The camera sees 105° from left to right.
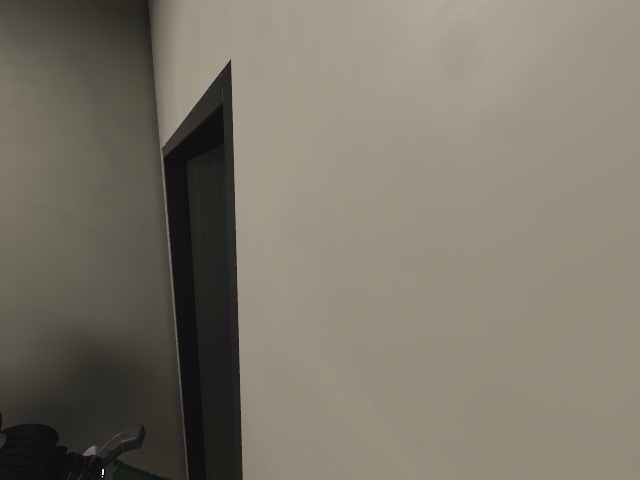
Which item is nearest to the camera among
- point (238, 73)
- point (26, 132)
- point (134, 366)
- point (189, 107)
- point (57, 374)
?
point (238, 73)

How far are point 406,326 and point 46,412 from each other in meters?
1.601

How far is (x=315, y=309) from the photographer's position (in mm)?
192

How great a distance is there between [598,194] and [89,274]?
1401mm

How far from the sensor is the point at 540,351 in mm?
83

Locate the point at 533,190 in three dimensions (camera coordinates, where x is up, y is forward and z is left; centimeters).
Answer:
(1.6, 8.1, -7.0)

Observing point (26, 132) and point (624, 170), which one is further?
point (26, 132)

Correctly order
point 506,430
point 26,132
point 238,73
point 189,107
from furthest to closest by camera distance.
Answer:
1. point 26,132
2. point 189,107
3. point 238,73
4. point 506,430

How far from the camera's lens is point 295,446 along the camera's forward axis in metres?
0.241

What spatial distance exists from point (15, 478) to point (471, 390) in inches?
20.23

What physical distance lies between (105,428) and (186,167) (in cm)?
125.7

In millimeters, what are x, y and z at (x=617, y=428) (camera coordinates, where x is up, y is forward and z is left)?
(-54, 71, -85)

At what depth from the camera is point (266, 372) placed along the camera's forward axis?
0.287m

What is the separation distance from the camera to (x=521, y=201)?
0.084 metres

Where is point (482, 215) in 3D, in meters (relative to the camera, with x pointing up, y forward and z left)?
(0.009, 0.094, -0.062)

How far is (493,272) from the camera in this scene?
93 mm

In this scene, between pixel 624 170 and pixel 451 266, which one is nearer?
pixel 624 170

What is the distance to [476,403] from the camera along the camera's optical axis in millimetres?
101

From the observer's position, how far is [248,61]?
0.837ft

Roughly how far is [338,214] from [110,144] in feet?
4.045

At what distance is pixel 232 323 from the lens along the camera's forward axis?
15.17 inches

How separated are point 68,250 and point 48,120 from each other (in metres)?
0.473

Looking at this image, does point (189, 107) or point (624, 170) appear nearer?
point (624, 170)
